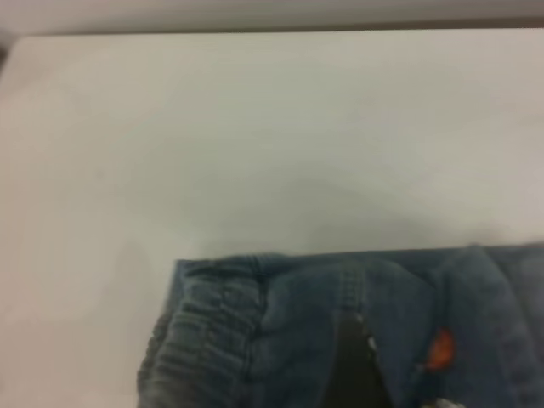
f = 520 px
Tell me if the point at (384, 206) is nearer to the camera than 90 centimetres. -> yep
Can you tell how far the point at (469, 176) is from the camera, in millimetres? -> around 351 millimetres
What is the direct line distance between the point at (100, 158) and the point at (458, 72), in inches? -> around 15.6 inches
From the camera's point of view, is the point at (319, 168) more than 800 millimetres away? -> nope
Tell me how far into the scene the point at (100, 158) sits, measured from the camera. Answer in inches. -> around 23.2 inches
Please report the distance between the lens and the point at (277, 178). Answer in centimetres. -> around 44.1 centimetres
